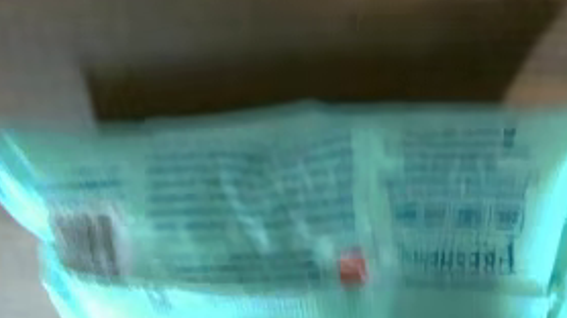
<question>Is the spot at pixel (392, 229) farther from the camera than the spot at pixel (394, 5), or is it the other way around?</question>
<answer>spot at pixel (394, 5)</answer>
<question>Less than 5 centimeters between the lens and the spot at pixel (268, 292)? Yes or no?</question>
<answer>no</answer>
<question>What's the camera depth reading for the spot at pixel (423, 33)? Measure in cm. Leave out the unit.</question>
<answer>11.8</answer>
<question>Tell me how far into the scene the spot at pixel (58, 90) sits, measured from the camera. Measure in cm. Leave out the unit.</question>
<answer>15.2</answer>
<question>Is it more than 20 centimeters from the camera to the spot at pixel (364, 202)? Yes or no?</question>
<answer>no</answer>
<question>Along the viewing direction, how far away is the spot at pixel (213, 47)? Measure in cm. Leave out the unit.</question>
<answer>13.4</answer>
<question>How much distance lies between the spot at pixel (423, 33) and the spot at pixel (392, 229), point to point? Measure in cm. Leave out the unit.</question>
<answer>3.9</answer>
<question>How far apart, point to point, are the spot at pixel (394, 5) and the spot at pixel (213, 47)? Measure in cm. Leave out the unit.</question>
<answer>3.7</answer>
